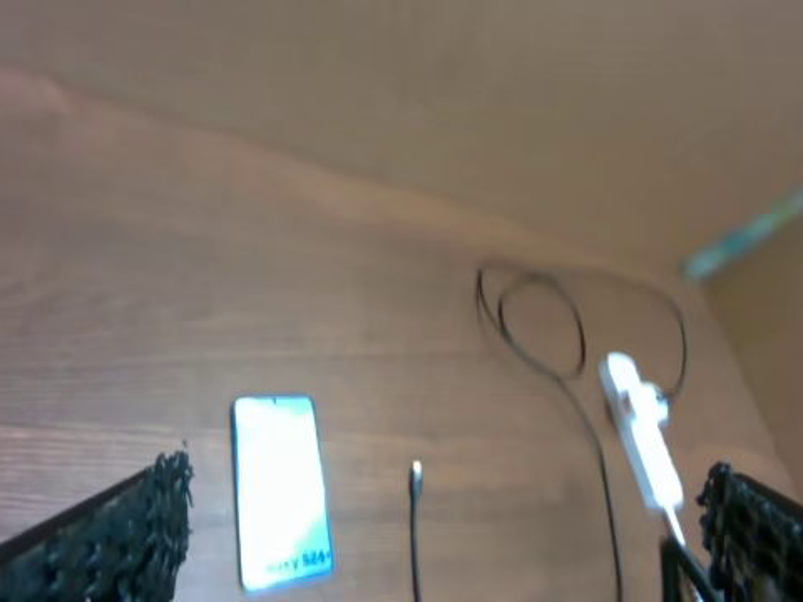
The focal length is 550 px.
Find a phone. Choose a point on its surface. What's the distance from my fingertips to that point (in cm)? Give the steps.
Where the fingertips would meet: at (445, 494), depth ~ 9.5 cm
Phone: at (280, 495), depth ~ 46.6 cm
Forward = object depth - fingertip depth = 46.6 - 9.5 = 37.1 cm
Right of the fingertips ~ -14.6 cm
Down from the fingertips ~ 13.3 cm
Straight-line distance = sqrt(forward**2 + right**2 + down**2) = sqrt(37.1**2 + (-14.6)**2 + 13.3**2) = 42.0 cm
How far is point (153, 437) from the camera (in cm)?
44.3
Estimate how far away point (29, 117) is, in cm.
53.0
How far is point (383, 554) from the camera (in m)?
0.495
